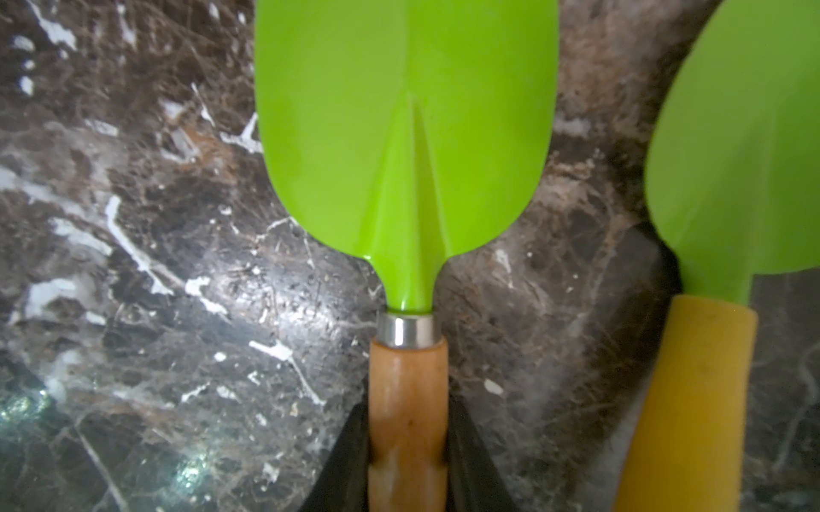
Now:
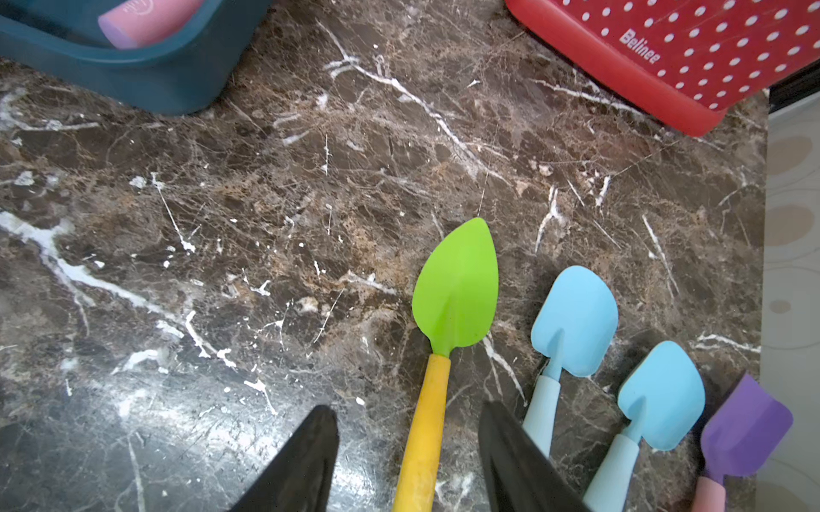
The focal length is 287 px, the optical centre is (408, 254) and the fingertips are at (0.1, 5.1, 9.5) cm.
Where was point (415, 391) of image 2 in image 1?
[623, 371]
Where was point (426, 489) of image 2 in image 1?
out of view
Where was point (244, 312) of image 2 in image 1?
[219, 195]
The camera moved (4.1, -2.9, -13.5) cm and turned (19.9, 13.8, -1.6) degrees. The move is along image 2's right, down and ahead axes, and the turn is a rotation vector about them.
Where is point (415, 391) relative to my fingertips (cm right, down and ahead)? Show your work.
In image 1: (623, 371)
Lens distortion: small
With the camera's turn undone = (623, 371) rotated by (-19.9, -13.8, 1.6) degrees = (558, 487)
Disparity in x = 558 - 415 = 143 px
Pixels from centre = 558 - 408 = 150 px
Depth = (focal length * move right - pixels from centre * move ahead) / disparity = (287 * 4.1 - 150 * (-13.5)) / 143 = (1176.7 - (-2025)) / 143 = 3201.7 / 143 = 22.4 cm
Right of the camera ≈ 0.5 cm
Down from the camera ≈ 10.0 cm
From the fingertips = (right, down, depth) - fingertips = (0.5, 10.0, 22.4) - (0.1, 5.1, 9.5) = (0.4, 4.9, 12.9) cm
Between the fingers? no
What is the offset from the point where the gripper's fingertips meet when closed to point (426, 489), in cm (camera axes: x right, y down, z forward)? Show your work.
In image 1: out of view, so can't triangulate
Depth ≈ 18.3 cm
Right of the camera ≈ 1.1 cm
Down from the camera ≈ 14.0 cm
From the fingertips = (right, down, depth) - fingertips = (1.1, 14.0, 18.3) - (0.1, 5.1, 9.5) = (1.0, 8.9, 8.8) cm
Between the fingers? no
